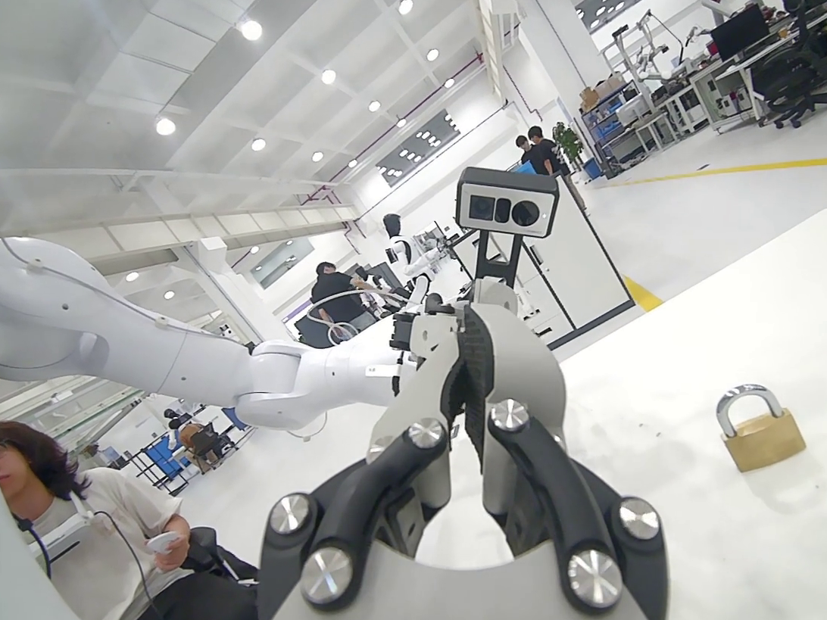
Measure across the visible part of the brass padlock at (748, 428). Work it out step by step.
True size ≈ 4.4 cm
Endpoints: (723, 441), (788, 409)
Size in the image = √((788 - 723)² + (441 - 409)²) = 72 px
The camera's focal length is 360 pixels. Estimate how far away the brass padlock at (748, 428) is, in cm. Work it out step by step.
Depth = focal length × true size / size in the image = 360 × 4.4 / 72 = 22.0 cm
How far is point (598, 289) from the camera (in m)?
2.15
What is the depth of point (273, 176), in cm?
586.6
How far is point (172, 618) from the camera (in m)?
0.80
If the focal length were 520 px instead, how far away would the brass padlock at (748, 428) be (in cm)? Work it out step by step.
Depth = focal length × true size / size in the image = 520 × 4.4 / 72 = 31.8 cm
